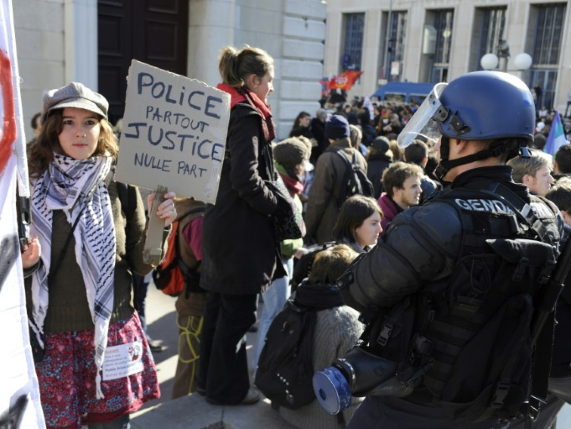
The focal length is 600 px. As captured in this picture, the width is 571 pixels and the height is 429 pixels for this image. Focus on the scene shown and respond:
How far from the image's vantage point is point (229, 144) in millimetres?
3247

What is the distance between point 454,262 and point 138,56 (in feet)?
26.4

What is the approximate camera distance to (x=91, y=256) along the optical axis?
242 centimetres

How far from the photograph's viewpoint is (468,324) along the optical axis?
1805 millimetres

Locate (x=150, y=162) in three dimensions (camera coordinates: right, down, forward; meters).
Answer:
(-0.55, -0.21, 2.46)

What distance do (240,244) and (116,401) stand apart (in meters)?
1.15

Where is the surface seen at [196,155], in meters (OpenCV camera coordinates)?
(-0.38, -0.25, 2.56)

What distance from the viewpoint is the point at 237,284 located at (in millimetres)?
3358

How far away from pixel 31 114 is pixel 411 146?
4.78 meters

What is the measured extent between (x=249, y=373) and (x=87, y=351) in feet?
6.99

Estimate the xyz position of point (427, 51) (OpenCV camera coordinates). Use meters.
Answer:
(9.78, -11.22, 41.65)

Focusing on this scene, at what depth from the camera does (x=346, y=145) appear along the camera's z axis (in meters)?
5.59

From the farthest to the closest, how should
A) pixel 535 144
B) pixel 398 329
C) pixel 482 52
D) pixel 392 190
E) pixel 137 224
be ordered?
1. pixel 482 52
2. pixel 535 144
3. pixel 392 190
4. pixel 137 224
5. pixel 398 329

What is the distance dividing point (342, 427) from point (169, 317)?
2.67 m

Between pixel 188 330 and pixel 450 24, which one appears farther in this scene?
pixel 450 24

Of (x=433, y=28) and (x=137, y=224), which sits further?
(x=433, y=28)

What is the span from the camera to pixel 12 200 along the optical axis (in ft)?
5.24

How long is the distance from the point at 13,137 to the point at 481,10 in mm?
42652

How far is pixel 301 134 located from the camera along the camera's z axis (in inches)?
409

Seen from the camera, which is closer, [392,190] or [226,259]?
[226,259]

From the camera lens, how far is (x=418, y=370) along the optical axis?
1.84 metres

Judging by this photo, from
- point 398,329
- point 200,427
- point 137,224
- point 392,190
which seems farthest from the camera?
point 392,190

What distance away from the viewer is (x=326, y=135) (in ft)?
19.1
